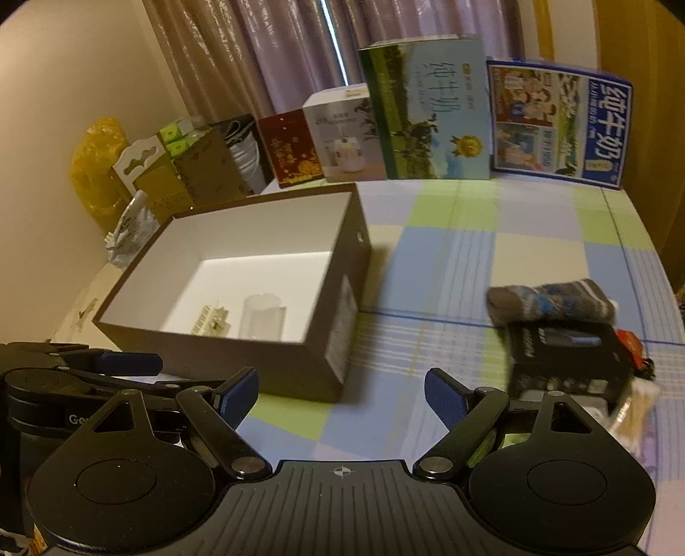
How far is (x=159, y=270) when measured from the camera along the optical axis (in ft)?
1.56

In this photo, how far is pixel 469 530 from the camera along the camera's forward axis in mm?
39

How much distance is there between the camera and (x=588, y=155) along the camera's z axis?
1.366ft

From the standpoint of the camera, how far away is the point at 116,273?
4.193 ft

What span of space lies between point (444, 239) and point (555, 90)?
34.7 cm

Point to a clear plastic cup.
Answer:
(262,319)

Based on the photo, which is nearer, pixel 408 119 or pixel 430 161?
pixel 408 119

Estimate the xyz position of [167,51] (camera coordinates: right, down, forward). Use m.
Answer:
(-1.007, -1.426, 1.245)

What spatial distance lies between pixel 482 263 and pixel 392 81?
0.33 m

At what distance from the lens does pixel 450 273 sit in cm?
40.8

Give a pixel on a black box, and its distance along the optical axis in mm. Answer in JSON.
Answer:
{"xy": [565, 359], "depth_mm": 230}

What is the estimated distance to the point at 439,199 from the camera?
1.713 ft

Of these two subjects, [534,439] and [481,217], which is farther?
[481,217]

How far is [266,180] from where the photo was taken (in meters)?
1.70

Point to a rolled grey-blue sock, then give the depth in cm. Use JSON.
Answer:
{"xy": [552, 304], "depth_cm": 26.5}

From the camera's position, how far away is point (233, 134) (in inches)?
52.51

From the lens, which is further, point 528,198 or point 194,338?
point 528,198

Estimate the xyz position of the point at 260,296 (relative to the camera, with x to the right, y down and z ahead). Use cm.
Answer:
(-10.8, -0.1, 42.6)

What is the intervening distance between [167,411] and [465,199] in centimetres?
54.1

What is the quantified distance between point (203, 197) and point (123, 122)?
2.771 ft

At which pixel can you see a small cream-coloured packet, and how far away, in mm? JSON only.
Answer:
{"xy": [213, 322], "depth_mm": 420}
